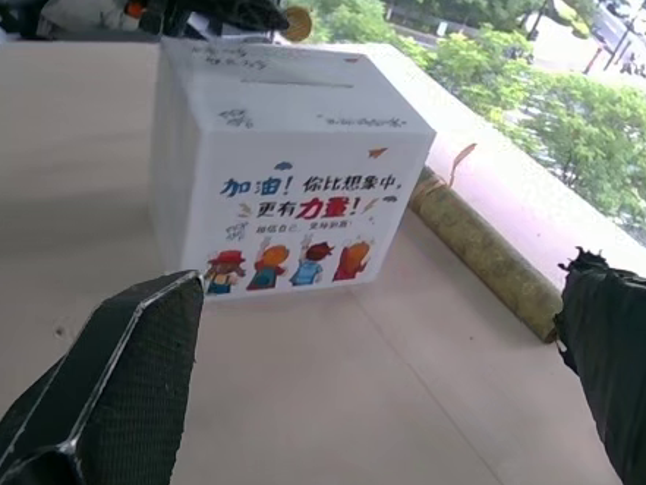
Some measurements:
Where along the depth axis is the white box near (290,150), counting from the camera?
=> 40.7 centimeters
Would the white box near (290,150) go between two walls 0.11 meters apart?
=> no
